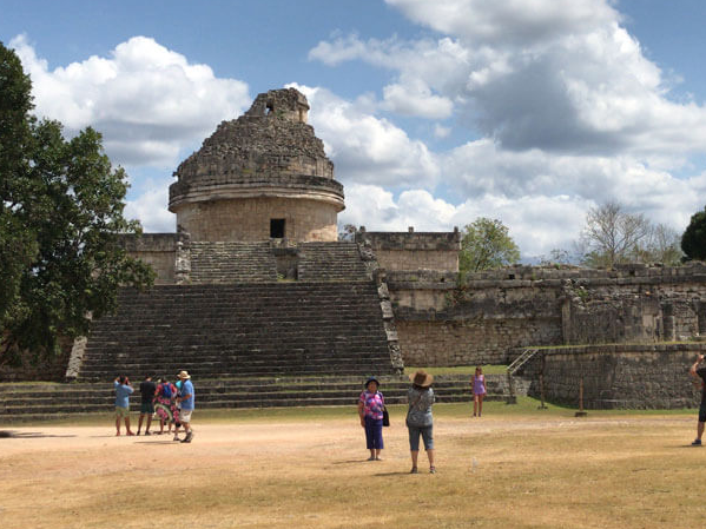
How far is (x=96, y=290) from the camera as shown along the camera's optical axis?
17.5 metres

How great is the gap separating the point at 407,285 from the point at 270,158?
9.04m

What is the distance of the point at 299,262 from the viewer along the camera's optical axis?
29.8 metres

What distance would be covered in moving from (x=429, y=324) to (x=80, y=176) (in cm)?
1263

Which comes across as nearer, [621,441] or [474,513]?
[474,513]

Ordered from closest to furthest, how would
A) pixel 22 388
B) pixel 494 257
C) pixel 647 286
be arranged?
1. pixel 22 388
2. pixel 647 286
3. pixel 494 257

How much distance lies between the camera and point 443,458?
39.1 ft

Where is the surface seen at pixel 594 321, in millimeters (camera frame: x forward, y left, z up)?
(22752, -5769, -1351)

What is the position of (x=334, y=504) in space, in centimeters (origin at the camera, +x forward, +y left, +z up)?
(886, 17, -221)

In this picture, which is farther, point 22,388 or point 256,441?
point 22,388

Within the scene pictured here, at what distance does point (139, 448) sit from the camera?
1472 centimetres

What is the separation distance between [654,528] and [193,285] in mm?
21318

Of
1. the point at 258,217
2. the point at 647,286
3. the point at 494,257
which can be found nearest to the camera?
the point at 647,286

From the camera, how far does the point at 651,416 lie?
18.1m

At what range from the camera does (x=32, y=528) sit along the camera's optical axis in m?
8.45

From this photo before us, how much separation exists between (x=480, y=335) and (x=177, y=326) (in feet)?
28.2

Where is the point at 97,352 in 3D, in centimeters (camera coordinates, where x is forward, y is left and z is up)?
(2350, 621, -215)

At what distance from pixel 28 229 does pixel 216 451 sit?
5.35 meters

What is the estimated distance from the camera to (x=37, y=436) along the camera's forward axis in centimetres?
1709

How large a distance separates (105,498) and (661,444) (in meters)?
7.16

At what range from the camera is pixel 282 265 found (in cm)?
3015

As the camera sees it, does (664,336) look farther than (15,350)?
Yes

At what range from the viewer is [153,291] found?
87.7 feet
